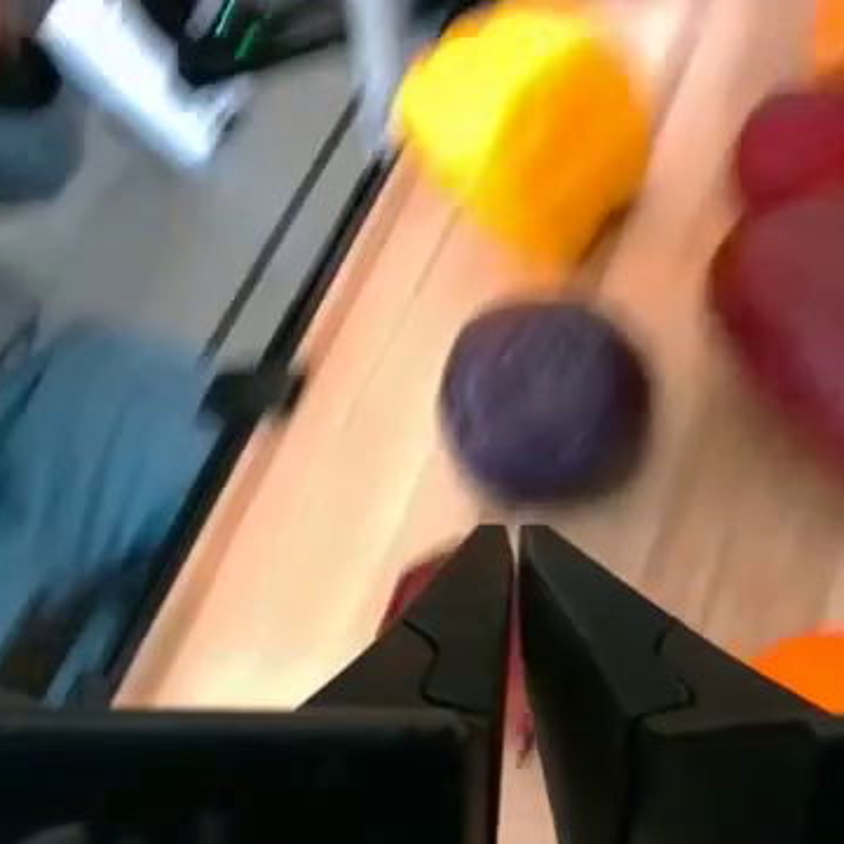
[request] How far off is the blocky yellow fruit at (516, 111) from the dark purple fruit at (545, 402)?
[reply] Close to 9 cm.
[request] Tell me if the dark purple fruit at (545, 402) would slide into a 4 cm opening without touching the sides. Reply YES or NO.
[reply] NO.
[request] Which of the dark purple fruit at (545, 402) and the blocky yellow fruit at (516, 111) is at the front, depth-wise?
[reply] Pretty sure it's the dark purple fruit.
